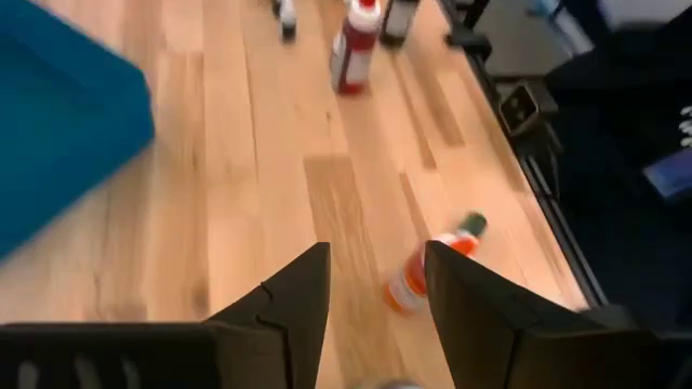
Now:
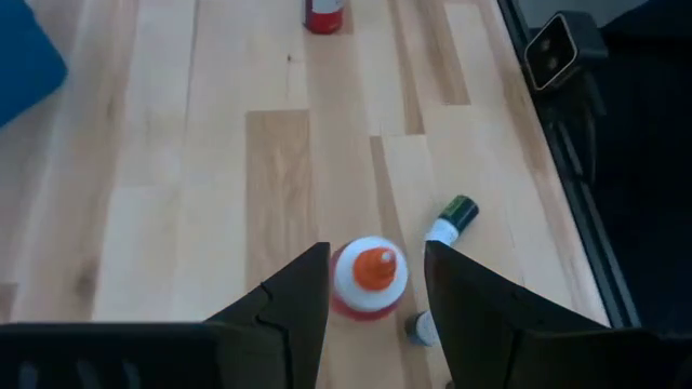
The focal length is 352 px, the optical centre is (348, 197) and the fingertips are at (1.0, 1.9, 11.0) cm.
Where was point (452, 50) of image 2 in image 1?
[446, 107]
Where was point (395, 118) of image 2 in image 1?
[414, 159]
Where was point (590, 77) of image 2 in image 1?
[549, 125]
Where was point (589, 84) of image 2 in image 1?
[549, 130]
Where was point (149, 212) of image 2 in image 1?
[240, 239]
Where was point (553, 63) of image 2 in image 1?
[521, 115]
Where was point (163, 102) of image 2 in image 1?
[237, 152]
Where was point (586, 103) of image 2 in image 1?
[549, 144]
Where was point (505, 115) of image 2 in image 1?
[491, 153]
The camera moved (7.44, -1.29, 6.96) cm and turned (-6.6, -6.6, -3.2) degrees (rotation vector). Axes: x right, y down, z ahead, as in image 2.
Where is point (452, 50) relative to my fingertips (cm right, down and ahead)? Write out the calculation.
In image 1: (446, 107)
Lens distortion: small
Corrected for the turn = (446, 107) rotated by (6.6, 6.6, 3.2) degrees = (503, 65)
Shift in x = 503 − 452 = 51 px
Pixels from centre = 503 − 348 = 155 px
Depth = (focal length × move right − pixels from centre × move ahead) / shift = (352 × 7.44 − 155 × 6.96) / 51 = (2618.88 − 1078.8) / 51 = 1540.08 / 51 = 30.2 cm
Right of the camera ≈ 9.0 cm
Down from the camera ≈ -12.8 cm
Offset = (right, down, depth) − fingertips = (9.0, -12.8, 30.2) − (1.0, 1.9, 11.0) = (8.0, -14.7, 19.2) cm
Is that point where the fingertips would close? no
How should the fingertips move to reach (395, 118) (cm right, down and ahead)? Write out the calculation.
In image 1: (414, 159)
Lens distortion: small
Corrected for the turn = (414, 159) rotated by (6.6, 6.6, 3.2) degrees = (462, 121)
Shift in x = 462 − 395 = 67 px
Pixels from centre = 462 − 348 = 114 px
Depth = (focal length × move right − pixels from centre × move ahead) / shift = (352 × 7.44 − 114 × 6.96) / 67 = (2618.88 − 793.44) / 67 = 1825.44 / 67 = 27.2 cm
Right of the camera = (x − centre x) × depth / focal length = (395 − 348) × 27.2 / 352 = 3.6 cm
Down from the camera = (y − centre y) × depth / focal length = (118 − 197) × 27.2 / 352 = -6.1 cm
Offset = (right, down, depth) − fingertips = (3.6, -6.1, 27.2) − (1.0, 1.9, 11.0) = (2.6, -8.0, 16.2) cm
Is that point where the fingertips would close? no
